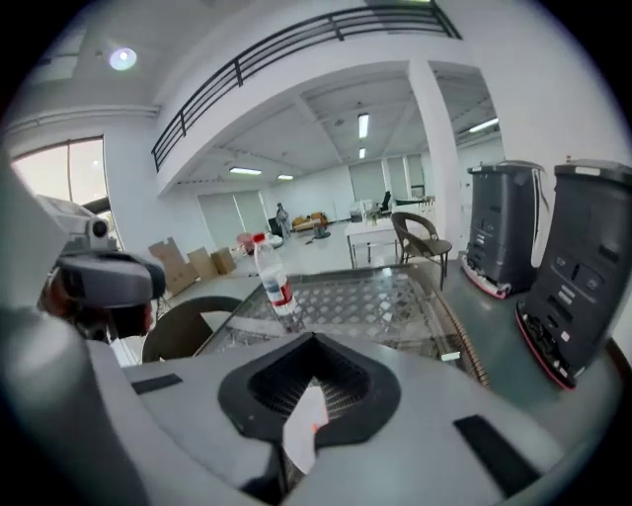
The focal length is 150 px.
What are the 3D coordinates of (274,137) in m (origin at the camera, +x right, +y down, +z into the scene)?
(-0.867, -2.458, 2.505)

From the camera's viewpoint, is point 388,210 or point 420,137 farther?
point 388,210

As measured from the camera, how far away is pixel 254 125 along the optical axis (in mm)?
1881

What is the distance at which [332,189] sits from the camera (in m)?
5.74

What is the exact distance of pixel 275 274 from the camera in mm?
353

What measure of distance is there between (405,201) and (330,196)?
299.6cm

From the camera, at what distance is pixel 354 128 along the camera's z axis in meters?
2.73

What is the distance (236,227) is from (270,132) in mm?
3443

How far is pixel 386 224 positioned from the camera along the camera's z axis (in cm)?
166.5

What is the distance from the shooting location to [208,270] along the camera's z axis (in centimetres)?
353.7

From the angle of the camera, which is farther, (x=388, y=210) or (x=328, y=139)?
(x=388, y=210)

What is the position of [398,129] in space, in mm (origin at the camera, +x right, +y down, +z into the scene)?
(2090, -3270, 2824)

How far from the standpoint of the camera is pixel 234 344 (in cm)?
34.3

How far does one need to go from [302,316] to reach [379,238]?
5.052ft

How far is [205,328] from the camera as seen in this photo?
22.58 inches

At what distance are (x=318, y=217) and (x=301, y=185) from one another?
5.110ft

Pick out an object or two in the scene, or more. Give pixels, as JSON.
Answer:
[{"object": "shrimp", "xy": [305, 423]}]

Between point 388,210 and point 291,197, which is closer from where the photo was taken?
point 388,210
